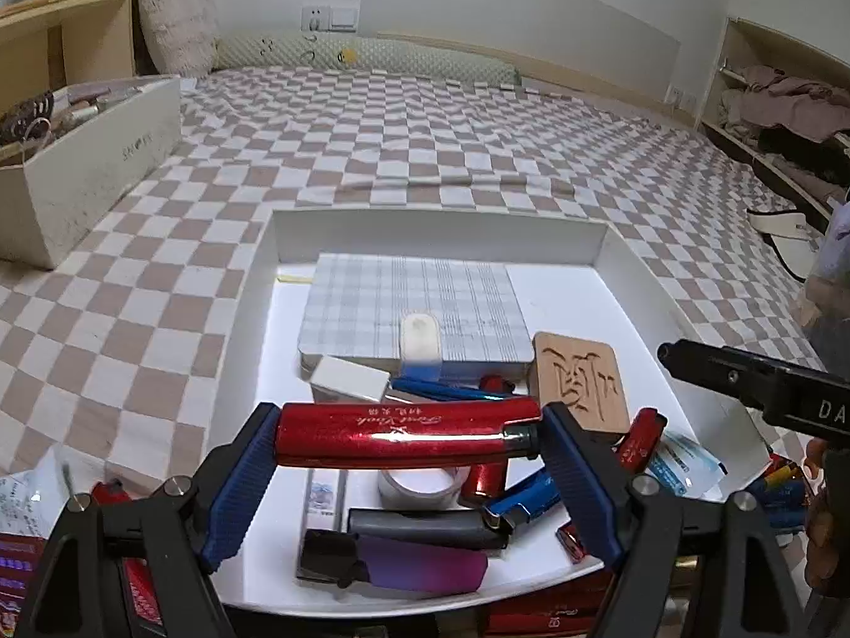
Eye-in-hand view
If the camera wanted to lean toward the white storage box at (112,142), which way would it lean, right or left?
Left
With pixel x increasing to the right, is the image centre's x minus the white tray at (578,280)'s x-coordinate positive or negative?
Negative
Which direction, right or left, would you tug the white tray at (578,280) to get it nearer the middle of the image?
Left
